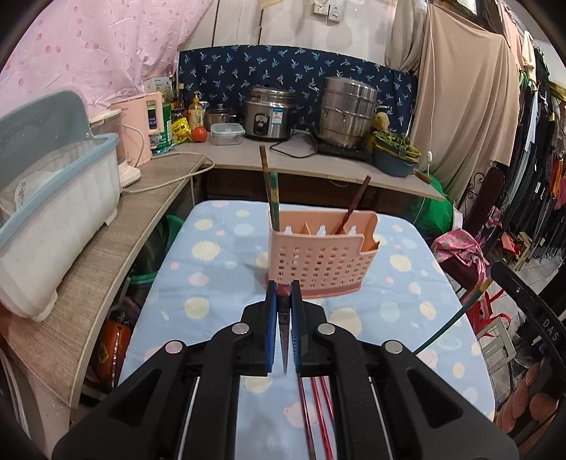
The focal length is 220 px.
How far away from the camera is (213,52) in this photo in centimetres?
88.2

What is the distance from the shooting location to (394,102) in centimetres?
100.8

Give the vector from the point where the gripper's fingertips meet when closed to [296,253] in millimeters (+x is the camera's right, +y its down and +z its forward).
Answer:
(20, 1, 185)

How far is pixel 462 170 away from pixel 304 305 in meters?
1.599

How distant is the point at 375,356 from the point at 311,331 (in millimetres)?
27

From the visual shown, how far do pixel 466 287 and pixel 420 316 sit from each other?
925mm

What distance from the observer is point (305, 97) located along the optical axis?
43.09 inches

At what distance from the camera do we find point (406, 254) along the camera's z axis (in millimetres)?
503

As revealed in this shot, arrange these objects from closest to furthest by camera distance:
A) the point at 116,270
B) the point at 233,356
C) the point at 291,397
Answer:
the point at 233,356
the point at 291,397
the point at 116,270

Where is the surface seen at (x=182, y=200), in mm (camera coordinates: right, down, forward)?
(-391, -113, 774)

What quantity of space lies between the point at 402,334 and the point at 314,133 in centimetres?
99.7

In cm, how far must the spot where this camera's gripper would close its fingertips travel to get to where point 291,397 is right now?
22.8

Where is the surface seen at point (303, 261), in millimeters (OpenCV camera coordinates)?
(30, 49, 327)

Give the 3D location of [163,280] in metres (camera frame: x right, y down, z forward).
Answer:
(-0.233, 0.099, 0.368)

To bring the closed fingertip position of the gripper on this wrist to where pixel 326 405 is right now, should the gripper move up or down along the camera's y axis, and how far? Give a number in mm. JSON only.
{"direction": "down", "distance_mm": 215}

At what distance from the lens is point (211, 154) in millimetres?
794

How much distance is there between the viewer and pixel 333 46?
3.130 ft

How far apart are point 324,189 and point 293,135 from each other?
0.453m

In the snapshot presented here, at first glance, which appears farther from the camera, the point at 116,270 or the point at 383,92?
the point at 383,92

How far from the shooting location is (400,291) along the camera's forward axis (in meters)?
0.402

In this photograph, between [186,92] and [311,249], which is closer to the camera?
[311,249]

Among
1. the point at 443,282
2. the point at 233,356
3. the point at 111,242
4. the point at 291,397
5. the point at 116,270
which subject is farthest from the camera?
the point at 443,282

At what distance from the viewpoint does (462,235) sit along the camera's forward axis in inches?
36.64

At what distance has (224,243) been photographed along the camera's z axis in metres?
0.471

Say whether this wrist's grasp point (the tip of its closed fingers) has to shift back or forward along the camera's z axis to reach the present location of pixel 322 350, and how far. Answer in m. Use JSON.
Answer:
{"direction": "back", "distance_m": 0.063}

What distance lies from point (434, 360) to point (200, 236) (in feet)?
1.844
